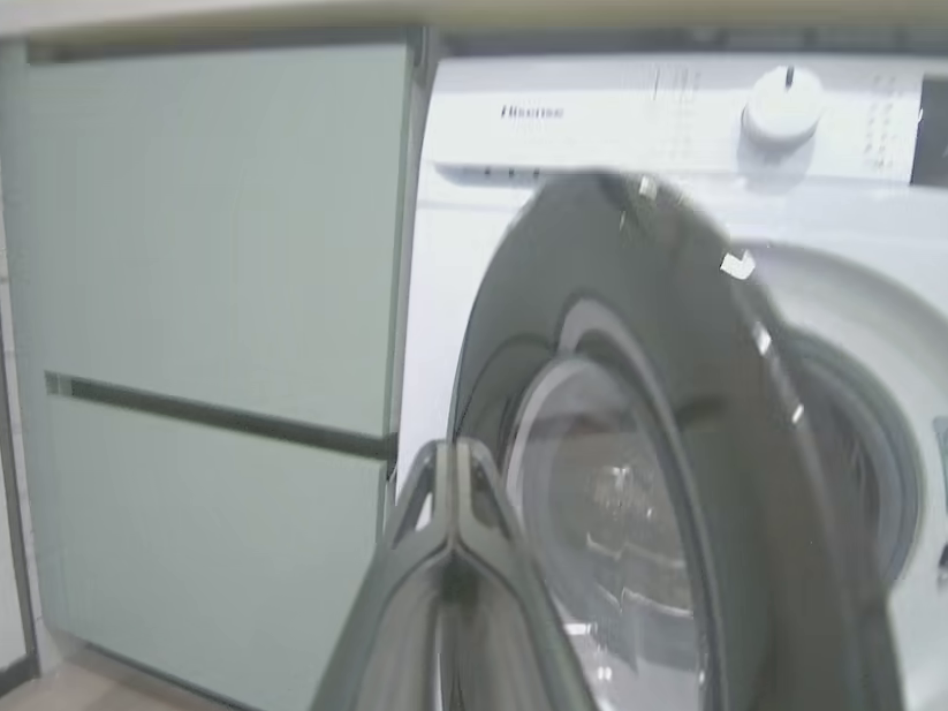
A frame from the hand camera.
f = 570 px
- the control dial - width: 2.2 inches
